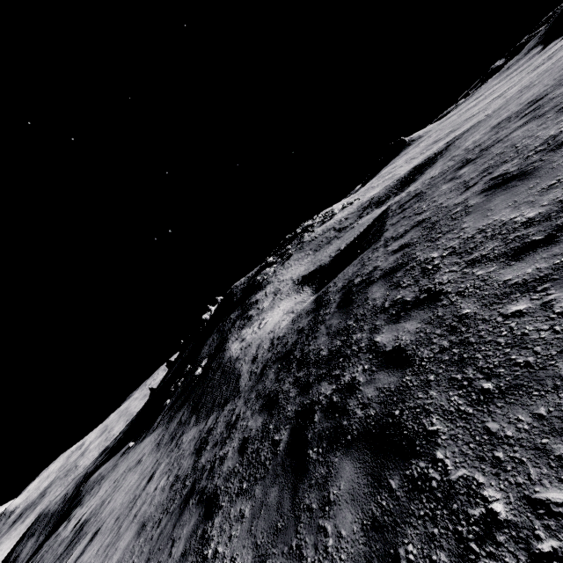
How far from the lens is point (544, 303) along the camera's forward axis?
8.07 feet

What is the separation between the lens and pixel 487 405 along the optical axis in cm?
221

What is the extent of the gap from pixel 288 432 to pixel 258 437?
1295mm

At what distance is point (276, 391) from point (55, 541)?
803 inches

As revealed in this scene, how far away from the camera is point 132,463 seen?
722 inches

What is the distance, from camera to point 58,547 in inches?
555

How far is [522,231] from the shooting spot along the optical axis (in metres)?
3.57

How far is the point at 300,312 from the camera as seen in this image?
473 inches

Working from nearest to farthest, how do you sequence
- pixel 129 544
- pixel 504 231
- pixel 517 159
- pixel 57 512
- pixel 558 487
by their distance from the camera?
pixel 558 487, pixel 504 231, pixel 517 159, pixel 129 544, pixel 57 512

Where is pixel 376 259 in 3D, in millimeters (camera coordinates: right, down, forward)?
(2713, -613, 8000)

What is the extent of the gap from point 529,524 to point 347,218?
3007cm

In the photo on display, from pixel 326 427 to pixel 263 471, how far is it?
1.49 metres

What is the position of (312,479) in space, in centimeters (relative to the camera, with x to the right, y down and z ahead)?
(37, 235, 333)

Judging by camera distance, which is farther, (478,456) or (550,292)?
(550,292)

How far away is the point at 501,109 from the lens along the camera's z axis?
14.6 metres

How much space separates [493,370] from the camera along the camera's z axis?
2.38 meters

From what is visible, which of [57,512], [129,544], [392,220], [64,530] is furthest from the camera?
[57,512]

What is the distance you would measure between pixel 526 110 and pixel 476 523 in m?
11.6

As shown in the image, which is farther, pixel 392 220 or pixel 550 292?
pixel 392 220

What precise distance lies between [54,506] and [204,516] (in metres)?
75.7

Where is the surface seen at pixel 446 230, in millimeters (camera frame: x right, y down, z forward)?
(3316, -1035, 5660)

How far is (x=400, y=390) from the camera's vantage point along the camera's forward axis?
318cm

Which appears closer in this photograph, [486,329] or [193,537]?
[486,329]
